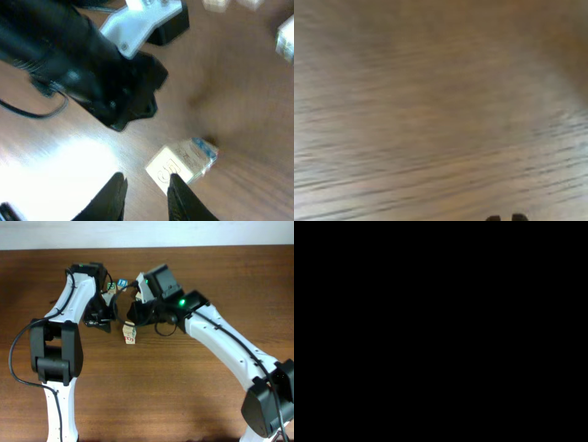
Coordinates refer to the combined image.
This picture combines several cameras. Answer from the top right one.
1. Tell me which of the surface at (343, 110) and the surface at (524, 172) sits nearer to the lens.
The surface at (343, 110).
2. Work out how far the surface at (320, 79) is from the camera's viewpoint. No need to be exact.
4 in.
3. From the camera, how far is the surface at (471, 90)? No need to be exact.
4 in.
